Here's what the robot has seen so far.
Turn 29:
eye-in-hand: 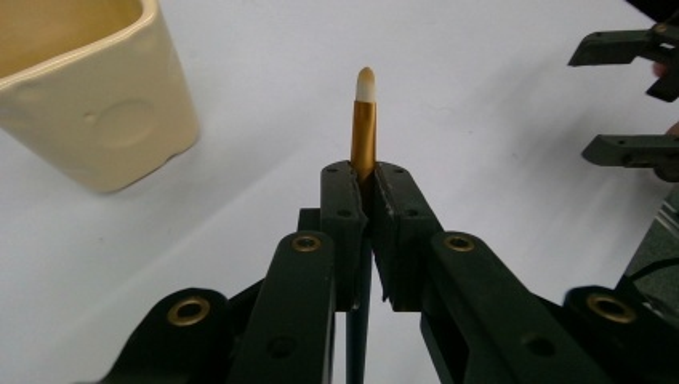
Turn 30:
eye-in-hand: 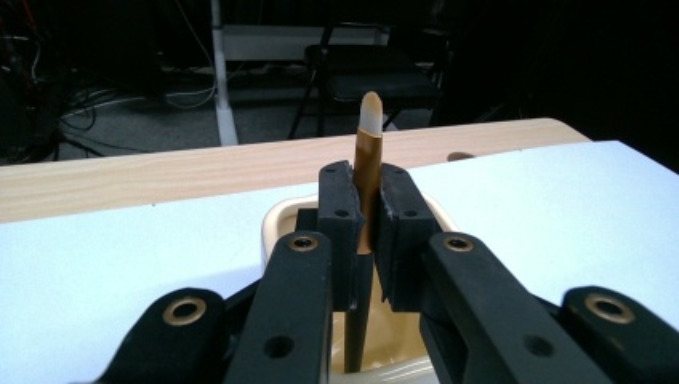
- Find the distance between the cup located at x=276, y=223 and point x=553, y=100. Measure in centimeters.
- As the crow flies, the cup located at x=276, y=223 to point x=553, y=100 is 137.2cm.
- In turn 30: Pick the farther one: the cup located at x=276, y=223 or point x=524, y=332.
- Between the cup located at x=276, y=223 and point x=524, y=332, the one lying at greater depth is the cup located at x=276, y=223.
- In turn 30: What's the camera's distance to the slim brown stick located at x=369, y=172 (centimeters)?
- The distance from the camera to the slim brown stick located at x=369, y=172 is 10.0cm.
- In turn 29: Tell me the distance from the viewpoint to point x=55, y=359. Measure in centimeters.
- The camera depth at point x=55, y=359 is 18.5cm.
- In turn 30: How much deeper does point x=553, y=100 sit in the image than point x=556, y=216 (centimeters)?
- Point x=553, y=100 is more remote from the camera than point x=556, y=216 by 87.7cm.
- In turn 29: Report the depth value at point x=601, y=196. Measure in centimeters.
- As far as I can tell, point x=601, y=196 is 29.2cm from the camera.
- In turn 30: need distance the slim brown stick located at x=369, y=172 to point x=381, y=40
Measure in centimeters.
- The distance separating the slim brown stick located at x=369, y=172 and point x=381, y=40 is roughly 165.3cm.
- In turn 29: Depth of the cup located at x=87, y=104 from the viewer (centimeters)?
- The camera depth at the cup located at x=87, y=104 is 15.0cm.
